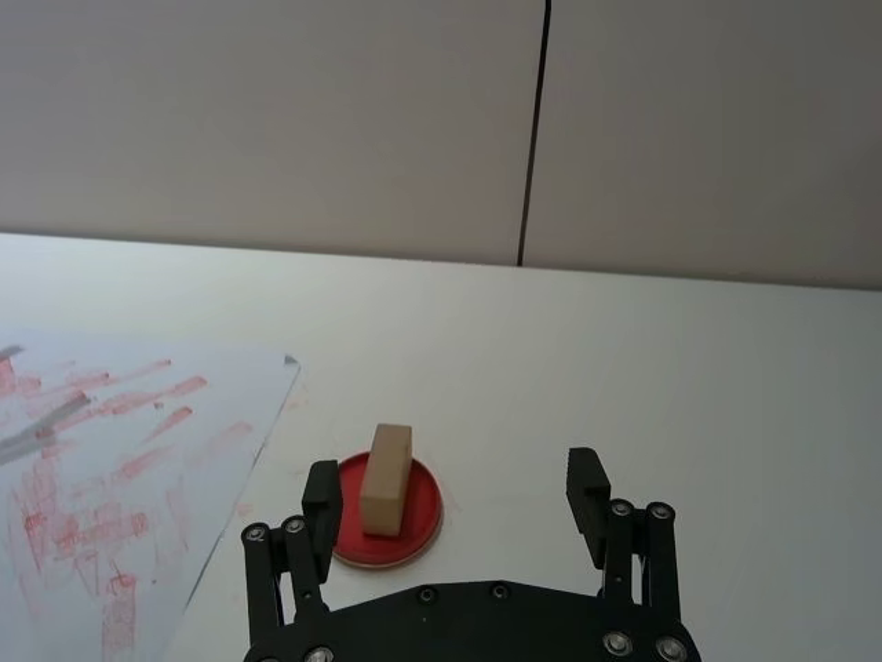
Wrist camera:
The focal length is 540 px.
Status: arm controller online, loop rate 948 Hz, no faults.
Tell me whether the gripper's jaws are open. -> Yes, the two jaws are spread apart.
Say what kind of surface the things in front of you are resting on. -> They are on a plain, whitish flat surface, like a tabletop.
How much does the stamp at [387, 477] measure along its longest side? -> Somewhere around 5.4 centimeters.
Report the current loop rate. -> 948 Hz
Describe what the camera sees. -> A black two-fingered gripper is open at the bottom of the view, above a pale work surface. A tan block rests on a round red object near the left finger, and a sheet of white paper with red smears and marks lies to the left. Behind the surface is a plain, light-coloured vertical panel with a dark seam.
